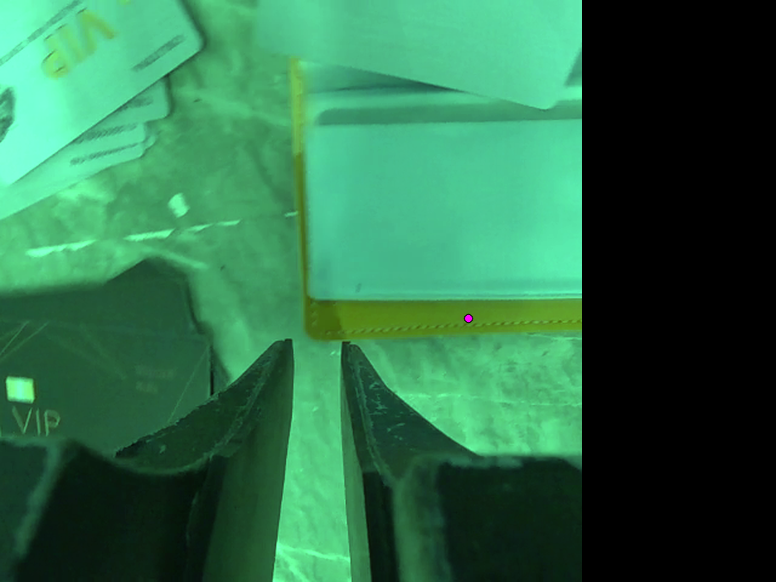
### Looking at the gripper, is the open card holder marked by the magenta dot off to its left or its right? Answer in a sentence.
To grasp the open card holder marked by the magenta dot, the jaws have to slide right.

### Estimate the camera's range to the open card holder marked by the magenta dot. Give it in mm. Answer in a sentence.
The open card holder marked by the magenta dot sits 166 mm from the camera.

